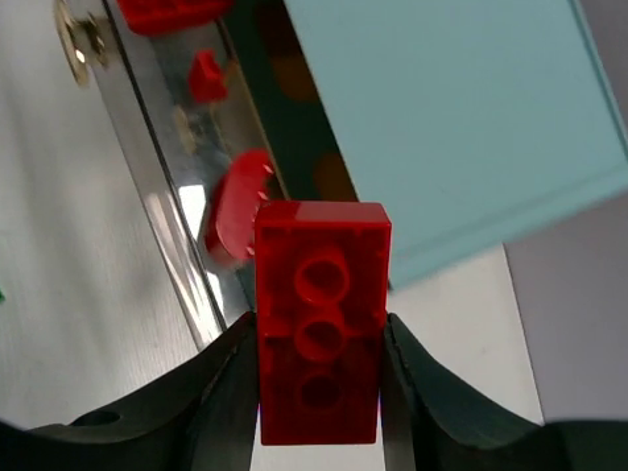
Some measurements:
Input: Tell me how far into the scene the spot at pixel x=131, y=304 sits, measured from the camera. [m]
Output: 0.424m
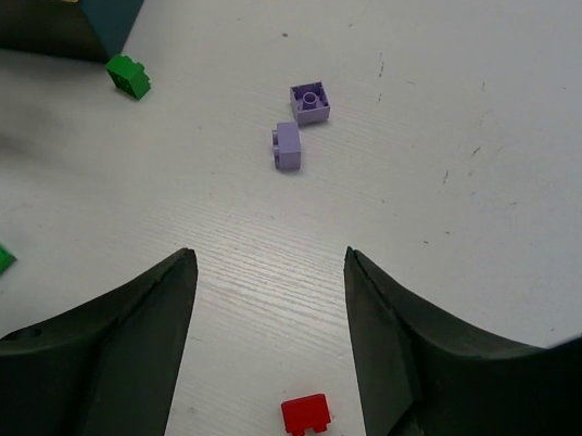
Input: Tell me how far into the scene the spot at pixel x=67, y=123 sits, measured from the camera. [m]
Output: 0.416m
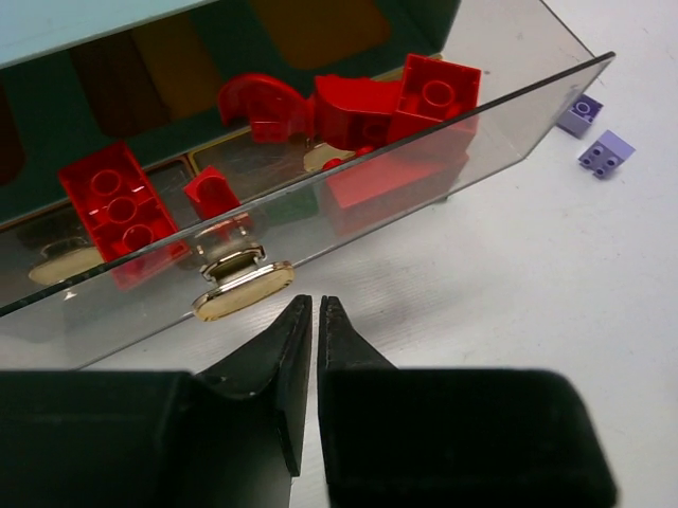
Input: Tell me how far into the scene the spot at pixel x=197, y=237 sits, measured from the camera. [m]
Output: 0.129m
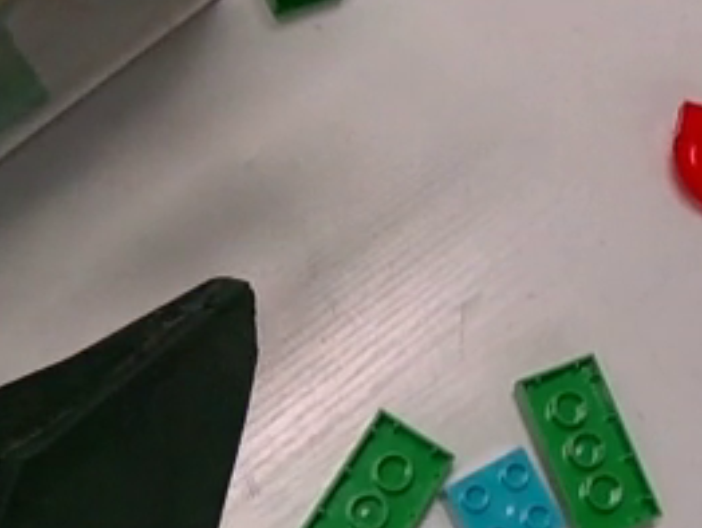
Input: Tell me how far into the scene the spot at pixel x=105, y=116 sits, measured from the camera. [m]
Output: 0.427m
